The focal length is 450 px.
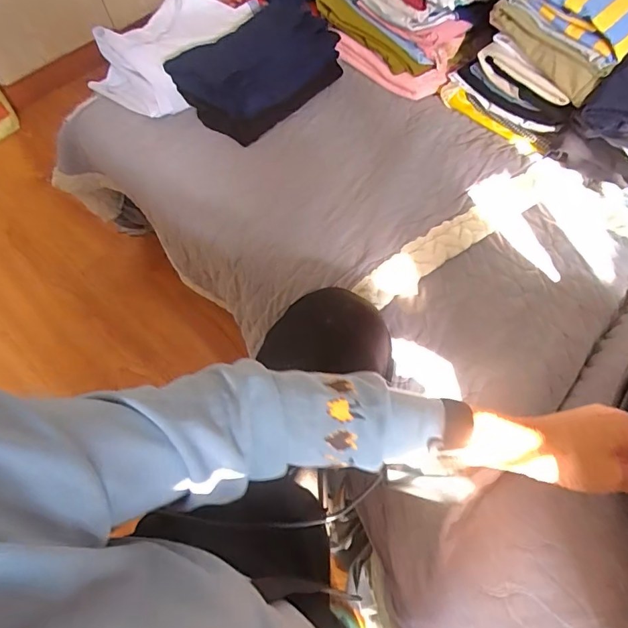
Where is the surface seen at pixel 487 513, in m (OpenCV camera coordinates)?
(0.180, 0.205, 0.470)

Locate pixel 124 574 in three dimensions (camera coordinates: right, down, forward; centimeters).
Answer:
(-9.7, 13.3, 24.4)

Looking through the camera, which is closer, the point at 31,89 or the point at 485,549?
the point at 485,549

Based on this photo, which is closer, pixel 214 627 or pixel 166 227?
pixel 214 627

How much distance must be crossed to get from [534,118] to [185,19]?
2.145ft

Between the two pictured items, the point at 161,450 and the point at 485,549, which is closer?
the point at 161,450

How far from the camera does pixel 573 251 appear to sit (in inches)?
23.45

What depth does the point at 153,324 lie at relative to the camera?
102.9cm

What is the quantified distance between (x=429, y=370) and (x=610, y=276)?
27.3 cm

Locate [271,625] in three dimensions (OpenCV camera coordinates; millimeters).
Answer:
(-26, 197, 300)

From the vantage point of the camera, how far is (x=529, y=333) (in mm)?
541

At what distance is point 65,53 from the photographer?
51.10 inches

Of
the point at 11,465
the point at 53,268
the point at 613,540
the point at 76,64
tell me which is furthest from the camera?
the point at 76,64

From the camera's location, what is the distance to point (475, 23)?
0.675 metres

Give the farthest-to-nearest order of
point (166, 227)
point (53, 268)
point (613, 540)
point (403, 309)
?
point (53, 268) → point (166, 227) → point (403, 309) → point (613, 540)

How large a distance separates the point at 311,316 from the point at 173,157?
0.379m

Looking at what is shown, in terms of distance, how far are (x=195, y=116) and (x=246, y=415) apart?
0.594 m

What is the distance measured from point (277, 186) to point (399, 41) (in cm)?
30.6

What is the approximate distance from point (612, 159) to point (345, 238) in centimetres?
38.6

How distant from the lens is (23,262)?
1.151 m

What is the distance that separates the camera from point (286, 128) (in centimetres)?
70.1

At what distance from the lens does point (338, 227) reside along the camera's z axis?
0.602 meters

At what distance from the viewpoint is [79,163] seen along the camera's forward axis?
885 mm
